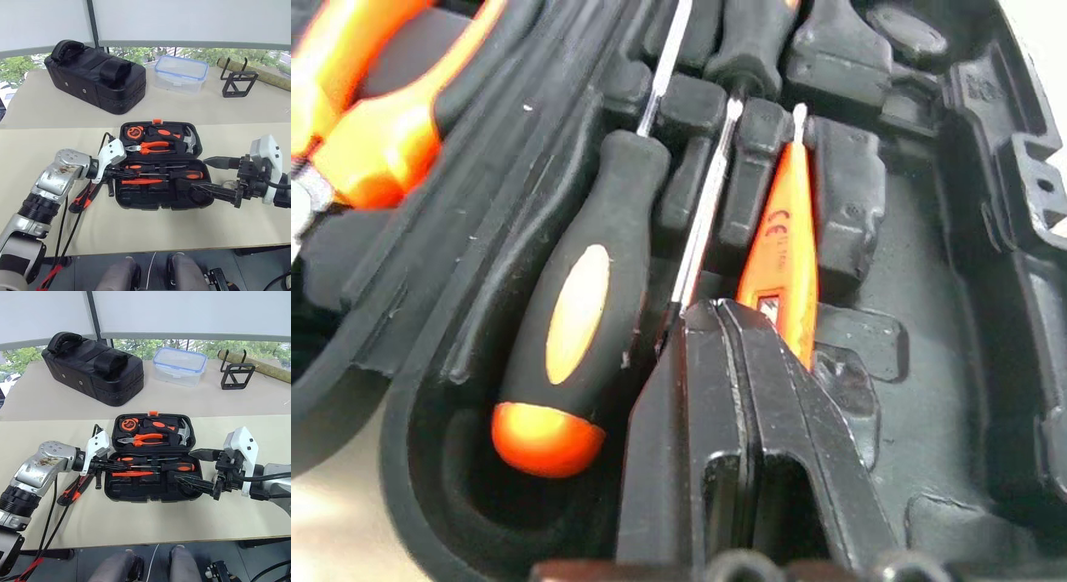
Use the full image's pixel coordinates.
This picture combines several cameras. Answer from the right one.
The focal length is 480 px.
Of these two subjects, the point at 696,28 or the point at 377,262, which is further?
the point at 696,28

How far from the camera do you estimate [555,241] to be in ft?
0.357

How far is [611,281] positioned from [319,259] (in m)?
0.057

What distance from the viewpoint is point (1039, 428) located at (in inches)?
4.07

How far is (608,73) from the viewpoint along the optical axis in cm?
13.3

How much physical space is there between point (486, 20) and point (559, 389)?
10.5 cm

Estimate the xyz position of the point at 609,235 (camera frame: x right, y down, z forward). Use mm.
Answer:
(-15, -12, 104)

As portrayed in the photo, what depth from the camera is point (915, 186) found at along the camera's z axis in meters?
0.155

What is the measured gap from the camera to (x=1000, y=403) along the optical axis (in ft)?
0.375

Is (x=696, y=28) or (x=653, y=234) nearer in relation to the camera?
(x=653, y=234)

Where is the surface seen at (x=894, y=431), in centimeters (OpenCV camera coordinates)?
(5.1, 3.3, 11.1)

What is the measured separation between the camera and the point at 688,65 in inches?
6.16

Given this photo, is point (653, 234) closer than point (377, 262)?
No

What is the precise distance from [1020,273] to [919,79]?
0.275 feet

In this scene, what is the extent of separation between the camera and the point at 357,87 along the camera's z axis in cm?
12.1

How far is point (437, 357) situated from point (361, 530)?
0.037 m

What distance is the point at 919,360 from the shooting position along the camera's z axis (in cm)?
12.3

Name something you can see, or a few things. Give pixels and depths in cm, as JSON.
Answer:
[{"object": "tester", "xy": [779, 237], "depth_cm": 11.4}]
